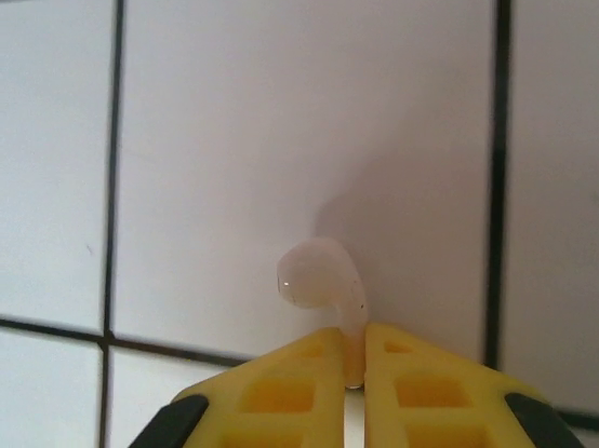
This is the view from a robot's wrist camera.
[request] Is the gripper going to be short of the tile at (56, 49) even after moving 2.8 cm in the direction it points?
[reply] Yes
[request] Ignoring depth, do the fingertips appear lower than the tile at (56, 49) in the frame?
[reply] Yes
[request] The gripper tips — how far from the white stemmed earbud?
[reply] 1.8 cm
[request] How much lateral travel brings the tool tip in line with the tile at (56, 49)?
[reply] Left by 8.5 cm
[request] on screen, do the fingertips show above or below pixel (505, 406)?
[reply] Above
